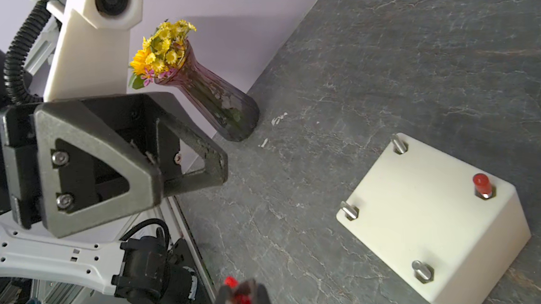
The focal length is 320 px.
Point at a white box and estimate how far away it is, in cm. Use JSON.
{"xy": [425, 219], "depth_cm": 27.7}
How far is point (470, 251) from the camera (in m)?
0.248
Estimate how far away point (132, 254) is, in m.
0.484
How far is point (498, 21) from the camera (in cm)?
43.9
